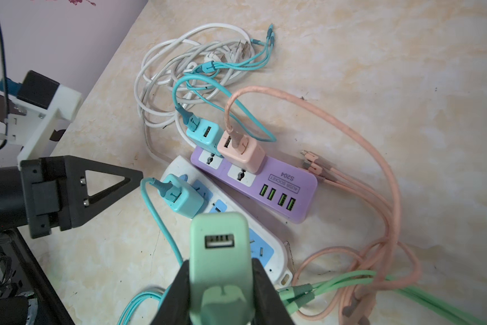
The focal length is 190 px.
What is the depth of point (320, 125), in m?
0.243
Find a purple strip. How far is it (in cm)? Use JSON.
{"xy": [280, 188], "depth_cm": 20.4}
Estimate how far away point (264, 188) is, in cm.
21.4
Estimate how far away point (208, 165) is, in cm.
25.1
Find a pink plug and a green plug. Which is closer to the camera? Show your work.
Pink plug: at (241, 153), depth: about 18.1 cm
Green plug: at (219, 235), depth: about 7.9 cm
Compare the depths: 7.9 < 18.1
Answer: green plug
